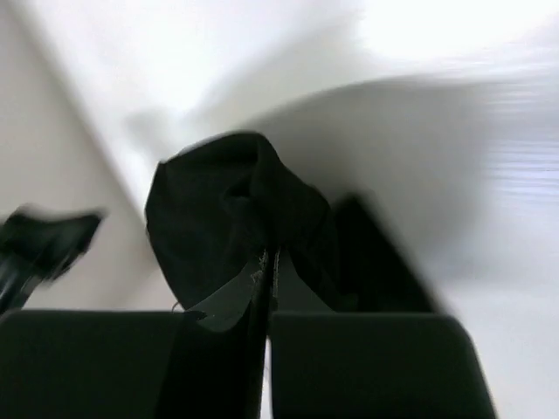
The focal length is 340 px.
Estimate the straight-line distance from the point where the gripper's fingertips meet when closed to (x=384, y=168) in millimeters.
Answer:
114

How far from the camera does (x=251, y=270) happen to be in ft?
0.37

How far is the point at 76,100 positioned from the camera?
0.74 m

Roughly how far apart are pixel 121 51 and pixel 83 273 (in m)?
0.56

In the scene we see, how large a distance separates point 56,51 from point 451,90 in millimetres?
784

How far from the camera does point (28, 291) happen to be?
17.04 inches

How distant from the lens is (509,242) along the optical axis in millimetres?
188

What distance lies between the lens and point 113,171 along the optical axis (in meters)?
0.80

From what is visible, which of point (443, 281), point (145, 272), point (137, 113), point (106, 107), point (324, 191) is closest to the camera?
point (443, 281)

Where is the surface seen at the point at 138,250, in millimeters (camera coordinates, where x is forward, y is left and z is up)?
(865, 377, -109)

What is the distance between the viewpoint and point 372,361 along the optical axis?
0.03 m

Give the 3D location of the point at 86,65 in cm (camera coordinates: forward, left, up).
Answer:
(57.8, 34.3, 24.2)

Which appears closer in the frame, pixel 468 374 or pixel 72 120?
pixel 468 374

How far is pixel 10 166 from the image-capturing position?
680 mm

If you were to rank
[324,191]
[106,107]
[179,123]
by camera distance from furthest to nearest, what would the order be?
1. [106,107]
2. [179,123]
3. [324,191]

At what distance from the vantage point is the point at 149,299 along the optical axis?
906 mm

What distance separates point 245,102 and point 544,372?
293 mm

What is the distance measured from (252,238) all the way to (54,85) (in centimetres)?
77.7

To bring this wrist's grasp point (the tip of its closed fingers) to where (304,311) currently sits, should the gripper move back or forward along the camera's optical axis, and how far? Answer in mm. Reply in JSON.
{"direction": "back", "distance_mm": 70}

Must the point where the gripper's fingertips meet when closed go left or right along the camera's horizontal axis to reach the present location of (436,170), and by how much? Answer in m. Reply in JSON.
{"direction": "right", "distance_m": 0.093}

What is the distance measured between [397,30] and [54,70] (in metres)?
0.78

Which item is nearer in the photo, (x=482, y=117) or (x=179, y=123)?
(x=482, y=117)

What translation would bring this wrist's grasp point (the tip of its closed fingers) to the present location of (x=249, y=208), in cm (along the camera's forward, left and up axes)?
(0.1, 1.1, 1.9)

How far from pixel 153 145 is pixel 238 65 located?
0.970 ft

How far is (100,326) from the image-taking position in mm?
33

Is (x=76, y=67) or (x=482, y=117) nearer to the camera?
(x=482, y=117)

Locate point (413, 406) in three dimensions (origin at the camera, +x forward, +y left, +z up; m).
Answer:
(0.029, -0.011, -0.017)
